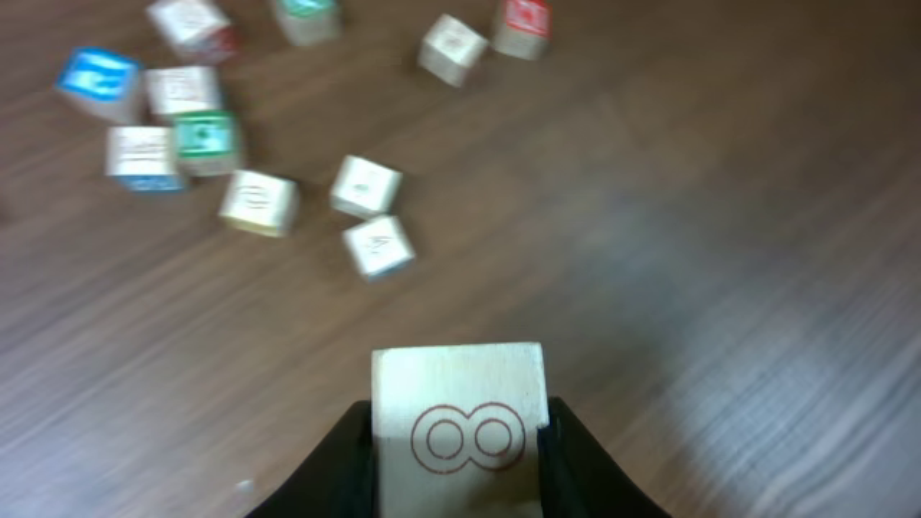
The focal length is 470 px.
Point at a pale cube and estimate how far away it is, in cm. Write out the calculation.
Pixel: (452, 45)
Edge pixels: (426, 34), (474, 65)
Apparent size = sqrt((474 - 426)^2 + (65 - 34)^2) = 57 px
Physical size: about 3.9 cm
Depth = focal length * physical size / apparent size = 470 * 3.9 / 57 = 32.2 cm
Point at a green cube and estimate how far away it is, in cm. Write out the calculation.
Pixel: (206, 128)
Edge pixels: (205, 111), (211, 174)
Apparent size = sqrt((211 - 205)^2 + (174 - 111)^2) = 63 px
Physical size: about 3.8 cm
Depth = focal length * physical size / apparent size = 470 * 3.8 / 63 = 28.3 cm
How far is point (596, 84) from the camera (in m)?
0.382
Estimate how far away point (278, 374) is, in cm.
29.0
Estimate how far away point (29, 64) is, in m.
0.294
